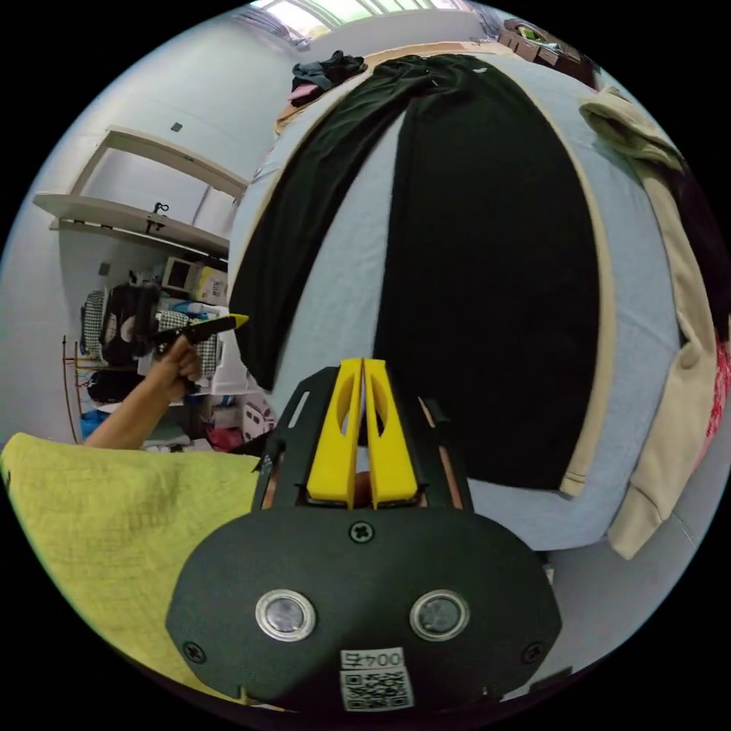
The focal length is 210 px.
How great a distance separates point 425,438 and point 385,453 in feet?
0.05

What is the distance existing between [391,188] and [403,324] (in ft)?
0.55

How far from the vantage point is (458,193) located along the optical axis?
5.99 inches

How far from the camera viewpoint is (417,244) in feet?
0.57

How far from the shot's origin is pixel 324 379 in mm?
101

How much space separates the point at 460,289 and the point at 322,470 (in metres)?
0.17

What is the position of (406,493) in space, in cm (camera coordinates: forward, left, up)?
(5.8, -1.2, -3.8)

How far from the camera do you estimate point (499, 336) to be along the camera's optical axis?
0.483 ft

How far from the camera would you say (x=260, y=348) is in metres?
0.27

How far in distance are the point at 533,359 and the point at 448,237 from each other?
0.13 m

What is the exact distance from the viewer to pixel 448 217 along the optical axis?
0.16 metres

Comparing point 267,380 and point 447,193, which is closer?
point 447,193

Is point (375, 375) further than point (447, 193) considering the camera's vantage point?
No

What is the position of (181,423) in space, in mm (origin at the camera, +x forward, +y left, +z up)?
(1209, 1411, -408)

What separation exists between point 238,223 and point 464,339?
0.51m

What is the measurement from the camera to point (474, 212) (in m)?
0.15

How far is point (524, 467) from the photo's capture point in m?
0.13

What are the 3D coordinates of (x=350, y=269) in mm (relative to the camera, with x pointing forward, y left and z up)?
(214, 18, 109)

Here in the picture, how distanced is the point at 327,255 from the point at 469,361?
198 mm

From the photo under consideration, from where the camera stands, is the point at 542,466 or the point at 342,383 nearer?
the point at 342,383

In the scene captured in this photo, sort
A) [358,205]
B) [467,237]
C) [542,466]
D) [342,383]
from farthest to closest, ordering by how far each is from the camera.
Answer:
[358,205] → [467,237] → [542,466] → [342,383]

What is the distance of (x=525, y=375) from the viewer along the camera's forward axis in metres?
0.14

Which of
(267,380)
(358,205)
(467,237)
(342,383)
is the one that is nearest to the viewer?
(342,383)
